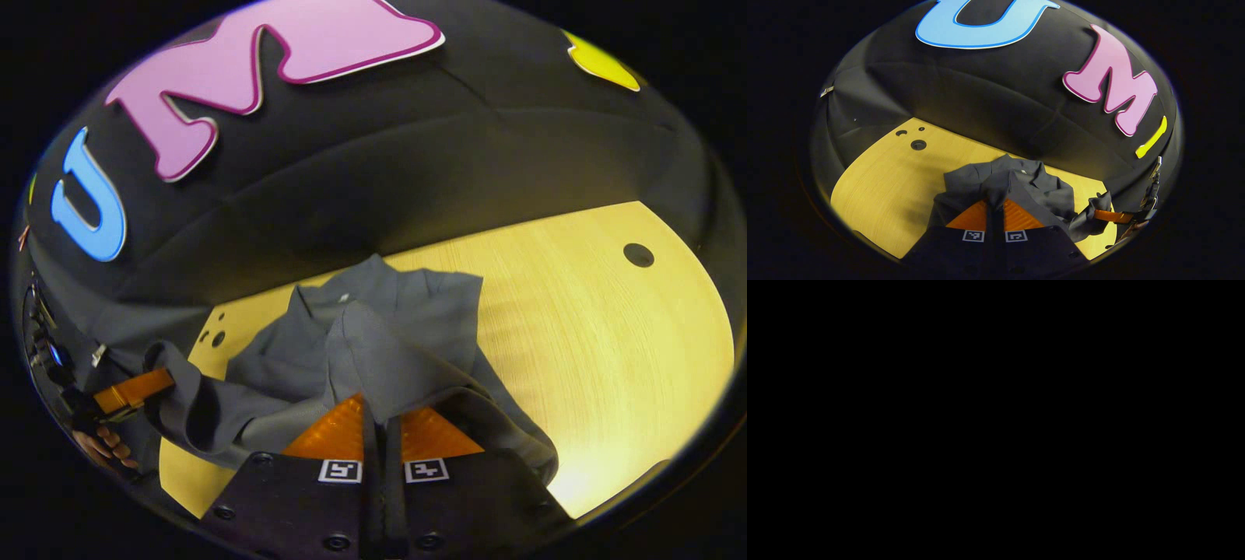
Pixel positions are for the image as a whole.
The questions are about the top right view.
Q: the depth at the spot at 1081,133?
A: 12.0 inches.
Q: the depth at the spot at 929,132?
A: 17.1 inches.
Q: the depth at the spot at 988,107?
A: 12.6 inches.
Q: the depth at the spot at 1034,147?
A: 16.1 inches.
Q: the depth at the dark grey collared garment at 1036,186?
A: 14.9 inches.
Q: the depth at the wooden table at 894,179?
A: 9.3 inches.
